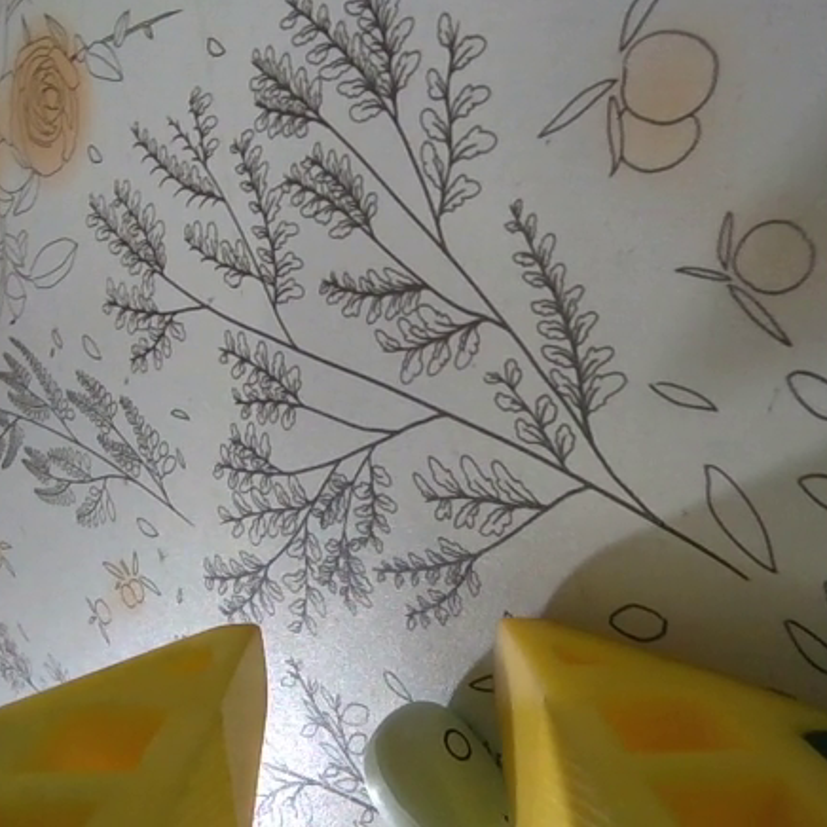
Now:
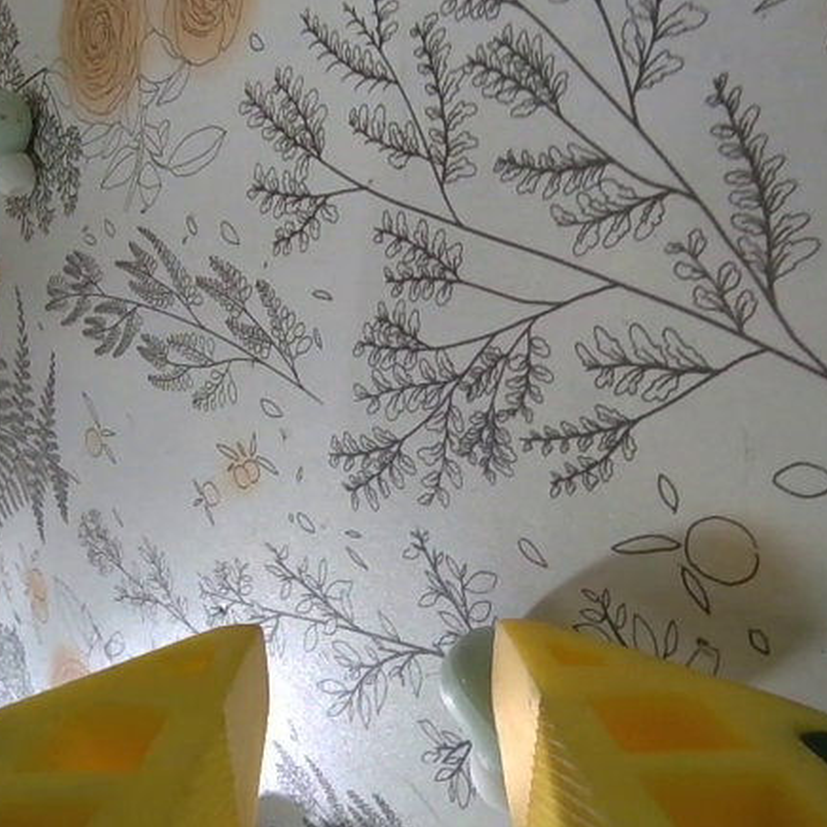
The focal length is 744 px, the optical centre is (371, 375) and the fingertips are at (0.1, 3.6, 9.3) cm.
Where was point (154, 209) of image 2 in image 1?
[22, 320]
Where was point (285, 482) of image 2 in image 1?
[168, 603]
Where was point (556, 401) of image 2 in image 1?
[402, 531]
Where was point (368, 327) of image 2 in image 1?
[224, 448]
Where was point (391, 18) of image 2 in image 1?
[212, 133]
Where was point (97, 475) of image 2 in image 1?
[0, 588]
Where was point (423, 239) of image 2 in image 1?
[264, 361]
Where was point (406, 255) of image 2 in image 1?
[250, 376]
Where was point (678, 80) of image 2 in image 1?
[477, 205]
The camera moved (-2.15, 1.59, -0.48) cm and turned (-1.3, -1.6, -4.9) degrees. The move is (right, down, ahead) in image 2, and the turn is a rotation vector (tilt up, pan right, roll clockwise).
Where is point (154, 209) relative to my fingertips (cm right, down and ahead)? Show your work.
Match in image 1: (22, 320)
Lens distortion: small
Without the rotation = (22, 320) rotated by (1.3, 1.6, 4.9) degrees = (53, 275)
Disparity in x = 53 − 154 = -101 px
Pixels from centre = 53 − 371 = -318 px
Depth = (focal length × move right − pixels from centre × move ahead) / disparity = (744 × (-2.15) − (-318) × (-0.48)) / (-101) = (-1599.6 − 152.64) / (-101) = -1752.24 / (-101) = 17.3 cm
Right of the camera = (x − centre x) × depth / focal length = (154 − 371) × 17.3 / 744 = -5.0 cm
Down from the camera = (y − centre y) × depth / focal length = (209 − 375) × 17.3 / 744 = -3.9 cm
Offset = (right, down, depth) − fingertips = (-5.0, -3.9, 17.3) − (0.1, 3.6, 9.3) = (-5.1, -7.5, 8.0) cm
Between the fingers? no
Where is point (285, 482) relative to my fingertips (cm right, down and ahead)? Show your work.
Match in image 1: (168, 603)
Lens distortion: small
Without the rotation = (168, 603) rotated by (1.3, 1.6, 4.9) degrees = (174, 566)
Disparity in x = 174 − 285 = -111 px
Pixels from centre = 174 − 371 = -197 px
Depth = (focal length × move right − pixels from centre × move ahead) / disparity = (744 × (-2.15) − (-197) × (-0.48)) / (-111) = (-1599.6 − 94.56) / (-111) = -1694.16 / (-111) = 15.3 cm
Right of the camera = (x − centre x) × depth / focal length = (285 − 371) × 15.3 / 744 = -1.8 cm
Down from the camera = (y − centre y) × depth / focal length = (482 − 375) × 15.3 / 744 = 2.2 cm
Offset = (right, down, depth) − fingertips = (-1.8, 2.2, 15.3) − (0.1, 3.6, 9.3) = (-1.9, -1.4, 6.0) cm
Between the fingers? no
